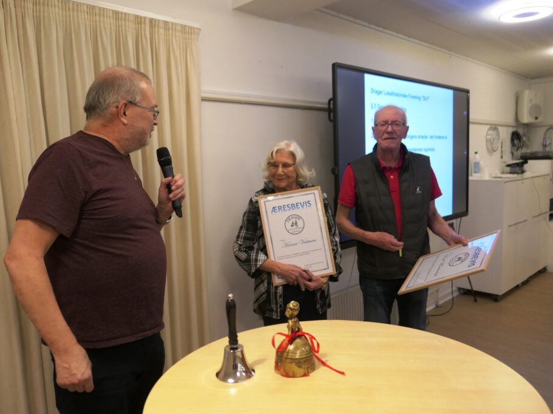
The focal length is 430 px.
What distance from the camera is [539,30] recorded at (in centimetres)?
383

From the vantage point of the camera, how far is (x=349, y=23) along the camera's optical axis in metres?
3.22

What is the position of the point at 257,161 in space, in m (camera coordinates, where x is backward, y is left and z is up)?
(-2.61, 0.12, 0.28)

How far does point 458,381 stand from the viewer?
112 cm

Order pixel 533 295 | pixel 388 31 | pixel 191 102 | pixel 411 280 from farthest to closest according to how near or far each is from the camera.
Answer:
pixel 533 295 → pixel 388 31 → pixel 191 102 → pixel 411 280

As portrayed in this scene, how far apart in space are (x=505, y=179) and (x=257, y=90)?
122 inches

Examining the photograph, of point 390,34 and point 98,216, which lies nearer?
point 98,216

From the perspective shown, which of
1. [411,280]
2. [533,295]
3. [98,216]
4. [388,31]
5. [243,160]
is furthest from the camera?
[533,295]

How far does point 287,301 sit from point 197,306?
547 mm

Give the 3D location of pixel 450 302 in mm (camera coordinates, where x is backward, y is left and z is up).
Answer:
(-4448, -1799, -986)

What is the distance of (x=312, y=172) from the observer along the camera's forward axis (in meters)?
2.18

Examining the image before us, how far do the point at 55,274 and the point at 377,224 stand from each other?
149 centimetres

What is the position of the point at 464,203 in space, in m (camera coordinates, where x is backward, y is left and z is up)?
(-4.10, -1.78, 0.03)

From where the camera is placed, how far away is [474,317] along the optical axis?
3.98 metres

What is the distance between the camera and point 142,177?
2002mm

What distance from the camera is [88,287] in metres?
1.23

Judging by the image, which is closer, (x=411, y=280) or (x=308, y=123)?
(x=411, y=280)

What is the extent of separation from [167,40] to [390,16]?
1.94m

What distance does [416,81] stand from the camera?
3.41 metres

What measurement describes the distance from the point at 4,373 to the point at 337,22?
290 centimetres

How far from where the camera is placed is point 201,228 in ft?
7.30

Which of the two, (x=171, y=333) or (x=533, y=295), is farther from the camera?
(x=533, y=295)

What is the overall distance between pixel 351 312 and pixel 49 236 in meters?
2.55
